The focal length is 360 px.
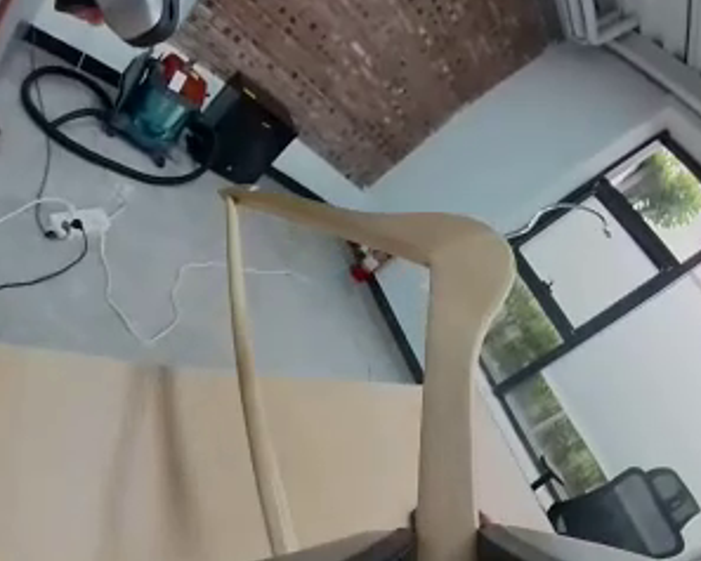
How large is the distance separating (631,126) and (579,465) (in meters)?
2.389

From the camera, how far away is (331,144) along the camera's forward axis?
282.7cm

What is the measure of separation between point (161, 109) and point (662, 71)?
3.002 m

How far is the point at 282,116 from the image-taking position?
2175mm

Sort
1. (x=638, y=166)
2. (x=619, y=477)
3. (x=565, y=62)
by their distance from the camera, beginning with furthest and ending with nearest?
(x=565, y=62), (x=638, y=166), (x=619, y=477)

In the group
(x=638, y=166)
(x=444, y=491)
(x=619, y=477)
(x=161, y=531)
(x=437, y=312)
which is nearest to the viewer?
(x=444, y=491)

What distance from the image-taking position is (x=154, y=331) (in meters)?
1.227

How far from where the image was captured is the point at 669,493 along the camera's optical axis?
102.0 centimetres

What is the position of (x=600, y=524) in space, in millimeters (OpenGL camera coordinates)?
(1151, -1152, -1153)

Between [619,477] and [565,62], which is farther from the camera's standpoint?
[565,62]

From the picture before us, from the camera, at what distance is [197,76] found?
1720mm

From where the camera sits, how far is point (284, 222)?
8.259 ft

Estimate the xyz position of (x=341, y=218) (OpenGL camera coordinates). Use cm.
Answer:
(-0.6, 3.7, -21.8)

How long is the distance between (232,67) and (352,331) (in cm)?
180.6

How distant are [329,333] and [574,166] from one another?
197.8cm

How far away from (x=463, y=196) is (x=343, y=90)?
3.792 feet

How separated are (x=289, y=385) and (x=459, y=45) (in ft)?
9.424

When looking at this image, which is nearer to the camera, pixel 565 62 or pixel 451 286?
pixel 451 286

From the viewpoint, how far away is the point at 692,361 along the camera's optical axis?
1.486 meters

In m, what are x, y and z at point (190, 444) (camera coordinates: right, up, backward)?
(-0.127, -0.117, -0.252)

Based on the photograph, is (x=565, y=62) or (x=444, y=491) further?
(x=565, y=62)

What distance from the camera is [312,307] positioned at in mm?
2078

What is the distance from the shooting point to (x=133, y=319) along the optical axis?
1.194 m
